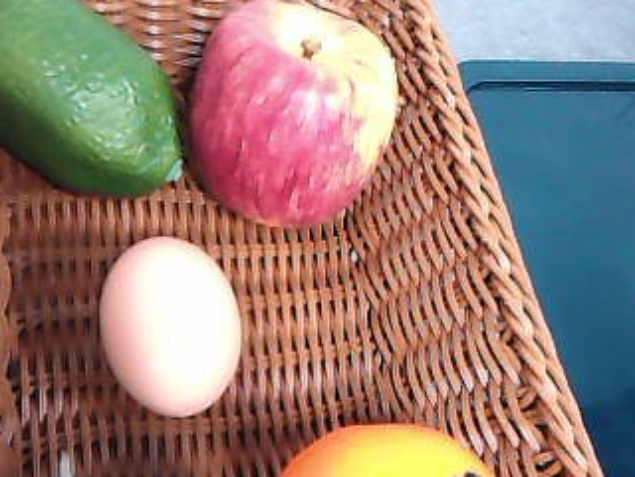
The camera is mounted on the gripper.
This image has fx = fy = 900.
Quick check: width of the egg seen at (167, 303)?
Answer: Roughly 4.4cm
Need depth of the egg seen at (167, 303) from the camera.
Answer: Roughly 27.3cm
Estimate how far from the lens the brown woven wicker basket seen at (393, 313) is.
Answer: Roughly 32.7cm
What's the camera's distance to the green fruit seen at (58, 84)?
Answer: Roughly 28.5cm
